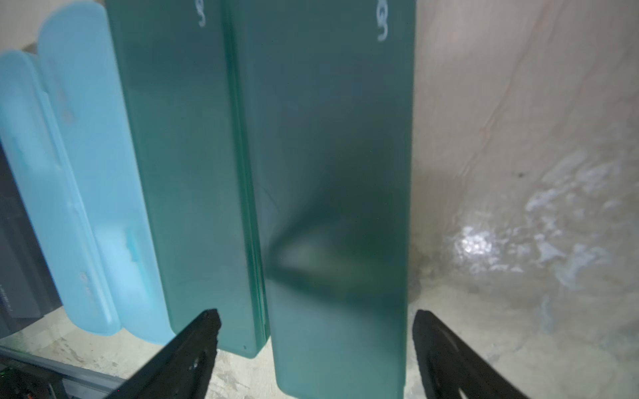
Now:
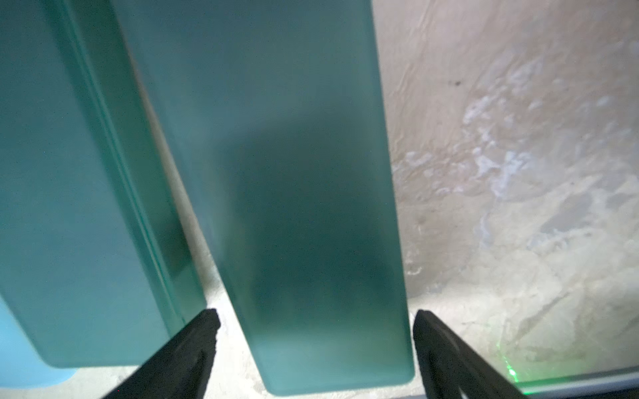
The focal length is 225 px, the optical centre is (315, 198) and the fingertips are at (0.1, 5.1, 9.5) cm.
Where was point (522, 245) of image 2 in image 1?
[595, 342]
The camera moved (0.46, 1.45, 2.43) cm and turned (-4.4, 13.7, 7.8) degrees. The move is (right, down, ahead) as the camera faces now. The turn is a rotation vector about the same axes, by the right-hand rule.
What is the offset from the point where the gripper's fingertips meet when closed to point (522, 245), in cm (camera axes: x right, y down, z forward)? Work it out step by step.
Match in image 1: (595, 342)
Lens distortion: small
Without the rotation = (595, 342) rotated by (4.4, -13.7, -7.8) degrees = (492, 265)
Disparity in x = 492 - 522 = -30 px
Pixels from centre = 492 - 315 = 177 px
Depth = (focal length * move right - pixels from centre * move ahead) / disparity = (225 * 0.46 - 177 * 2.43) / (-30) = (103.5 - 430.11) / (-30) = -326.61 / (-30) = 10.9 cm
Right of the camera = (x - centre x) * depth / focal length = (522 - 315) * 10.9 / 225 = 10.0 cm
Down from the camera = (y - centre y) * depth / focal length = (245 - 198) * 10.9 / 225 = 2.3 cm
From the fingertips = (right, down, depth) - fingertips = (10.0, 2.3, 10.9) - (0.1, 5.1, 9.5) = (9.9, -2.8, 1.4) cm
Between the fingers? no
